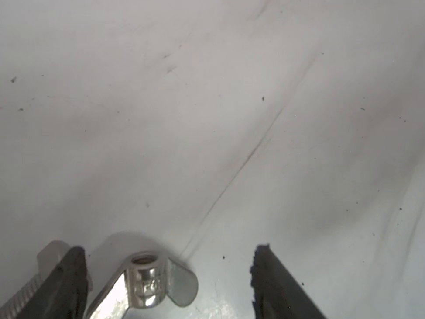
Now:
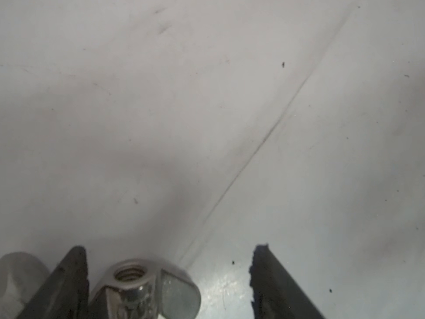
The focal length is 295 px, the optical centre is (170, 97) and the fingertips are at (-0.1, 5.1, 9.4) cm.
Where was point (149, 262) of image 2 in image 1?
[159, 252]
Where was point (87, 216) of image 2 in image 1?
[110, 216]
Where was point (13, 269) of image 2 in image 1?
[60, 250]
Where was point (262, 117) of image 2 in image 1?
[246, 140]
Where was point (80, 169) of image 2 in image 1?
[105, 178]
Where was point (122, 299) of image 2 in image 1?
[140, 276]
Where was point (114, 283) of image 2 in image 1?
[132, 266]
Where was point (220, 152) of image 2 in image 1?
[213, 167]
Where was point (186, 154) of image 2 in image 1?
[187, 168]
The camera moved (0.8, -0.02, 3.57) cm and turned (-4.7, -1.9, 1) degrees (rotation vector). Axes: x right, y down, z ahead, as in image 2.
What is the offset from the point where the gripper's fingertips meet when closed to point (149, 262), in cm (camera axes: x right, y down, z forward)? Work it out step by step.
In image 1: (159, 252)
Lens distortion: small
Corrected for the turn = (159, 252) rotated by (4.7, 1.9, -1) degrees = (171, 222)
Parallax in y = 222 - 262 = -40 px
Pixels from centre = 222 - 97 = 125 px
Depth = (focal length · move down - pixels from centre · move ahead) / parallax = (295 · (-0.02) - 125 · 3.57) / (-40) = (-5.9 - 446.25) / (-40) = -452.15 / (-40) = 11.3 cm
Right of the camera ≈ -0.8 cm
Down from the camera ≈ 5.9 cm
From the fingertips = (right, down, depth) - fingertips = (-0.8, 5.9, 11.3) - (-0.1, 5.1, 9.4) = (-0.7, 0.8, 1.9) cm
Between the fingers? maybe
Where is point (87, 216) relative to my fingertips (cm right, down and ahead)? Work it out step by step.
In image 1: (110, 216)
Lens distortion: small
Corrected for the turn = (110, 216) rotated by (4.7, 1.9, -1) degrees = (124, 189)
Parallax in x = 124 - 87 = 37 px
Pixels from centre = 124 - 170 = -46 px
Depth = (focal length · move right - pixels from centre · move ahead) / parallax = (295 · 0.8 - (-46) · 3.57) / 37 = (236 - (-164.22)) / 37 = 400.22 / 37 = 10.8 cm
Right of the camera ≈ -3.0 cm
Down from the camera ≈ 4.1 cm
From the fingertips = (right, down, depth) - fingertips = (-3.0, 4.1, 10.8) - (-0.1, 5.1, 9.4) = (-2.9, -1.0, 1.4) cm
Between the fingers? no
